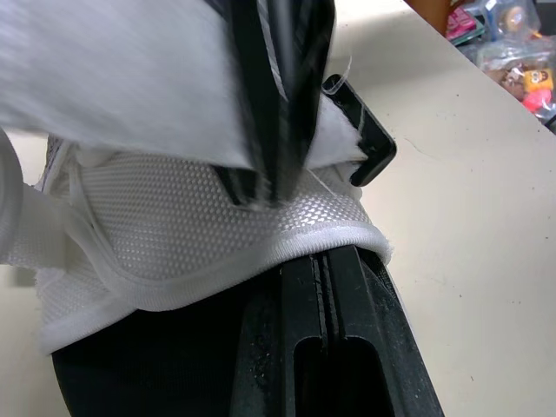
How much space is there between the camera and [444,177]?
0.444 ft

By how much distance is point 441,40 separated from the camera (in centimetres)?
21.5

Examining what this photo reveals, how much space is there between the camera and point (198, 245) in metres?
0.080

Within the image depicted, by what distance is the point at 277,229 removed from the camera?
73mm

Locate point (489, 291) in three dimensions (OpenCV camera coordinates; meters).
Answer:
(0.064, 0.025, 0.103)

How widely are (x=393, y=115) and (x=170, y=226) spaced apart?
127mm

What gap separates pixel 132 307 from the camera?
0.093 meters

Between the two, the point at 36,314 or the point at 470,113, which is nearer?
the point at 36,314

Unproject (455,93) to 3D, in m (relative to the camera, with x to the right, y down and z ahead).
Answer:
(0.091, -0.060, 0.174)

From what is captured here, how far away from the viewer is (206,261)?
0.078m

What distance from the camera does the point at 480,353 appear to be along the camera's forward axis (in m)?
0.092

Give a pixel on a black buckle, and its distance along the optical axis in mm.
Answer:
[360,135], 83 mm

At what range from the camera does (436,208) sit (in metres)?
0.126

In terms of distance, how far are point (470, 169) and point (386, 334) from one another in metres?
0.105

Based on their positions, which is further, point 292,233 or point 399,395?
point 292,233

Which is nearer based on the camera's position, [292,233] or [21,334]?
[292,233]

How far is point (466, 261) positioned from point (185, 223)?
89mm

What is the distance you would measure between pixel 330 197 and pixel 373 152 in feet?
0.054
